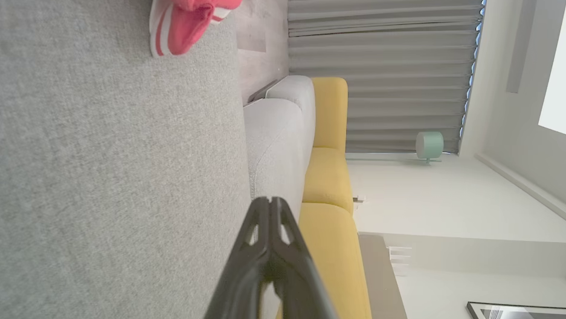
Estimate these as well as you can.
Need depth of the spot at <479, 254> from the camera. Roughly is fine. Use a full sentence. The depth of the spot at <479, 254> is 200 centimetres.
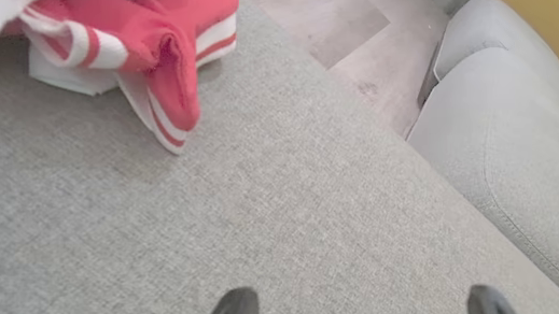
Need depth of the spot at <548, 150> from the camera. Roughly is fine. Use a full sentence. The depth of the spot at <548, 150> is 81 centimetres.
